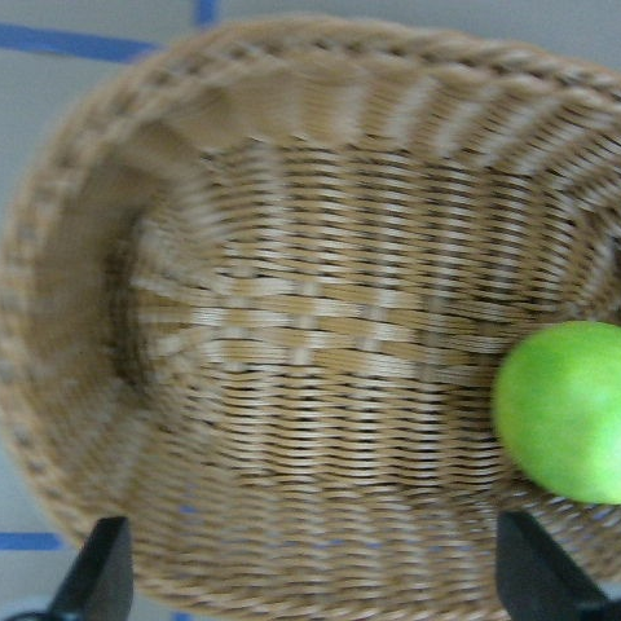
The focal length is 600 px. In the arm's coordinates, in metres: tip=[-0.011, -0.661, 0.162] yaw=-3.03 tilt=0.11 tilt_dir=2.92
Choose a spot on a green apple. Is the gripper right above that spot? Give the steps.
Green apple: at (586, 388)
Where the gripper would land: (265, 397)
Offset right in the picture: about 0.127 m
Offset up in the picture: about 0.012 m
Picture right, in the arm's axes = (cos(yaw), sin(yaw)) = (cos(-3.03), sin(-3.03)) = (-0.994, -0.111)
Picture up, in the arm's axes = (-sin(yaw), cos(yaw)) = (0.111, -0.994)
Move = offset right * picture right + offset up * picture up = 0.127 * (-0.994, -0.111) + 0.012 * (0.111, -0.994) = (-0.125, -0.026) m
Target = tip + move = (-0.011, -0.661) + (-0.125, -0.026) = (-0.136, -0.687) m
Distance to move = sqrt((-0.125)^2 + (-0.026)^2) = 0.128 m
Lined up (within 0.02 m)? 0.128 >= 0.02, so no
